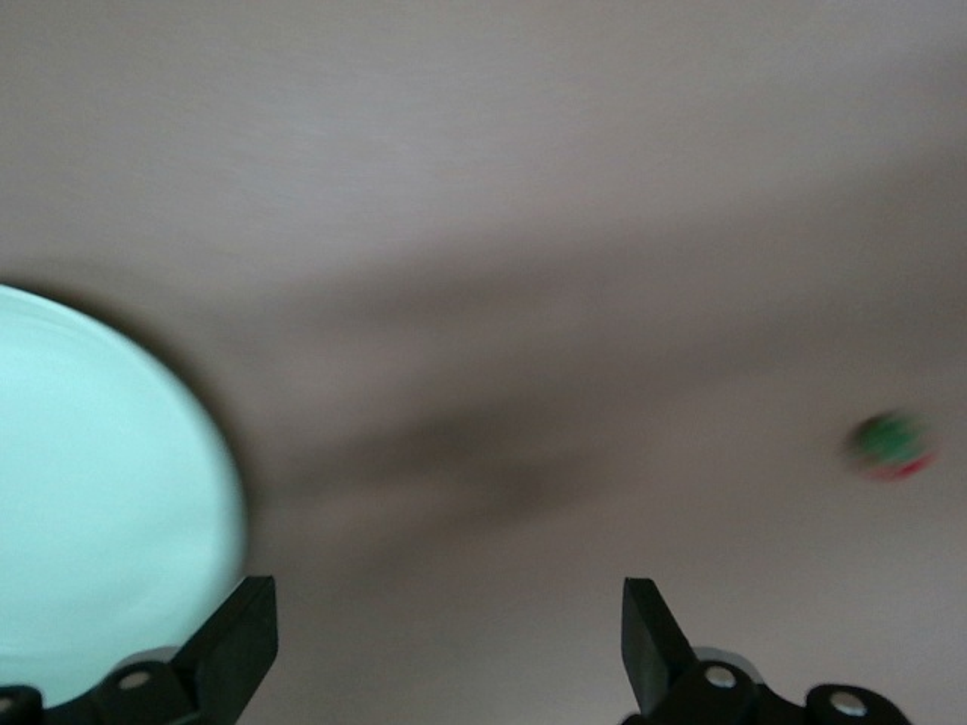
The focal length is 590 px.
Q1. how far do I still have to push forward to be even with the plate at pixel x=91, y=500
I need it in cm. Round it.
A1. 10 cm

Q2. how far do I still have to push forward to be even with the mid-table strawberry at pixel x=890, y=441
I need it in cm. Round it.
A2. 16 cm

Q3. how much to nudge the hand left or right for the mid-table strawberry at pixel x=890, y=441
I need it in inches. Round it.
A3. Right: 9 in

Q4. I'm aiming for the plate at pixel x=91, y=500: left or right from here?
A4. Left

